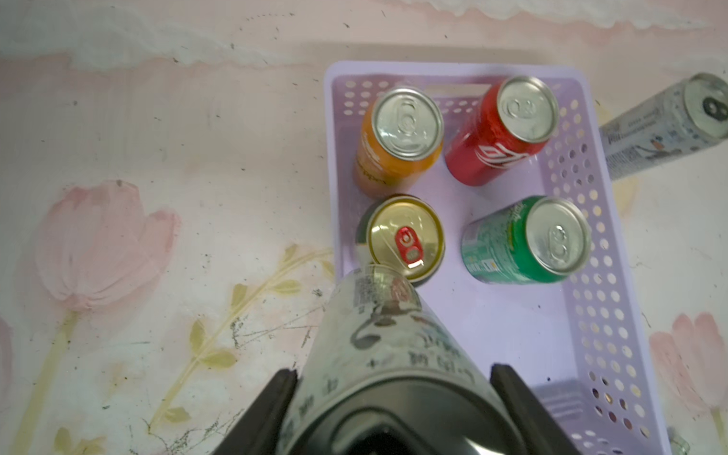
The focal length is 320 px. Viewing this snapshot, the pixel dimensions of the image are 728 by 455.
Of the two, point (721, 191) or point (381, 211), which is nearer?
point (381, 211)

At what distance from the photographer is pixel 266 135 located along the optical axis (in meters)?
0.34

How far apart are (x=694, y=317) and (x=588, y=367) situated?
0.17 meters

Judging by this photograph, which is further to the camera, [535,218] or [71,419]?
[71,419]

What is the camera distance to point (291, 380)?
0.266 feet

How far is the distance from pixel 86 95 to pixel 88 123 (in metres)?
0.03

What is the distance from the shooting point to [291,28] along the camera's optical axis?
1.178 feet

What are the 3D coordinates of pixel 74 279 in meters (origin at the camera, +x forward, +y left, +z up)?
(0.307, 0.248, -0.041)

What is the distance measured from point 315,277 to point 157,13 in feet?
1.02

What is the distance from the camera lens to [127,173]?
32.3cm

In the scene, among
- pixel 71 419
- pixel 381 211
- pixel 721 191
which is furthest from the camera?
pixel 721 191

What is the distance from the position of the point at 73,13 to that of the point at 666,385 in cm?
72.6

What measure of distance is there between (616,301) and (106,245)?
1.513 ft

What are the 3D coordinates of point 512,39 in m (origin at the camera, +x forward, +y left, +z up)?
(0.385, -0.192, 0.227)

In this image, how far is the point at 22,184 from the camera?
31.4cm

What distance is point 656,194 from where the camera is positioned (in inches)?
14.68

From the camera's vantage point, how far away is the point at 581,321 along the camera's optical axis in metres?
0.32

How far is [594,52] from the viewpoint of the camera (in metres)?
0.40

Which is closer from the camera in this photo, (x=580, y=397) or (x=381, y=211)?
(x=381, y=211)

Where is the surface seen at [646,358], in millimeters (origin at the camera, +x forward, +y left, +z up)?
(256, -237, -103)

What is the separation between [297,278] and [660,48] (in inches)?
22.46

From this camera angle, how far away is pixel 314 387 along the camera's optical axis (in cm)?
7.3

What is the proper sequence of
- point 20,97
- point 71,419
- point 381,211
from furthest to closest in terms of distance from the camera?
1. point 20,97
2. point 71,419
3. point 381,211
